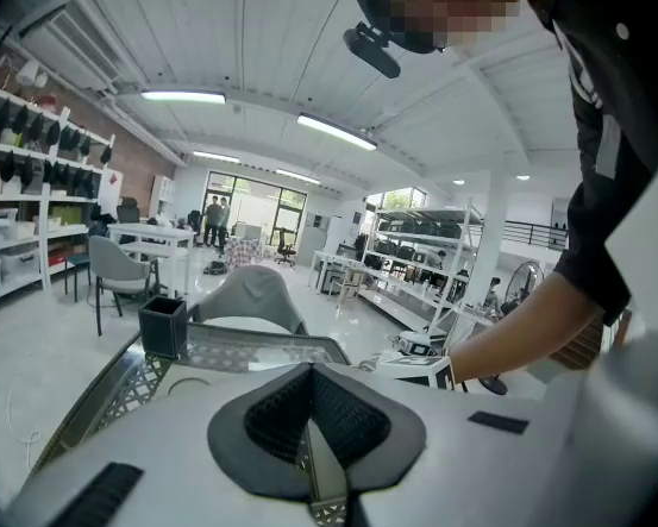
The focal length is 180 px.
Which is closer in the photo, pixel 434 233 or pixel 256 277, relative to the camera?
pixel 256 277

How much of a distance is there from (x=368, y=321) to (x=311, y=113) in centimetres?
259.6

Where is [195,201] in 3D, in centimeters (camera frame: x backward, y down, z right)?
(-318.4, -139.3, -283.4)

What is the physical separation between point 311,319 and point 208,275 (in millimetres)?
1583

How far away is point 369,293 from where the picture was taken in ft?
9.65

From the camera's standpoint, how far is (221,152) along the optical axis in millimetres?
2850

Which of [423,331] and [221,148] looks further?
[221,148]

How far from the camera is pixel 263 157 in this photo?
302.4 centimetres

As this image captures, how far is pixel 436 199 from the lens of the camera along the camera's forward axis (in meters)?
5.92

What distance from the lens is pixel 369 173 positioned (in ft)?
10.99

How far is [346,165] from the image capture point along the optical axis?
3.26 m

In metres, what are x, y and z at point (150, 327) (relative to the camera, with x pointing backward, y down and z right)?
(-0.230, 0.120, -0.333)

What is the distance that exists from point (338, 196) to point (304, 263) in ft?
5.78

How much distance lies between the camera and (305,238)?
4.08 meters

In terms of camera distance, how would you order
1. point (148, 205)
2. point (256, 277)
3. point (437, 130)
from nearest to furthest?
point (256, 277) < point (437, 130) < point (148, 205)

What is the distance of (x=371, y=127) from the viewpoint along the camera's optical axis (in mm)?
1985

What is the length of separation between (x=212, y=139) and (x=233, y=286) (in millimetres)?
3330

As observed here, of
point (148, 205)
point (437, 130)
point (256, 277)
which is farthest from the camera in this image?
point (148, 205)

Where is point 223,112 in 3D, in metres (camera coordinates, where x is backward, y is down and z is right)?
(-1.824, -2.137, -1.380)

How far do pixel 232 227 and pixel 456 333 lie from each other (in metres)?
4.18

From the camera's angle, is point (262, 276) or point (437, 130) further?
point (437, 130)

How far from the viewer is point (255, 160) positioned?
3.19 metres

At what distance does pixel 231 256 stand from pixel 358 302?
1998 mm
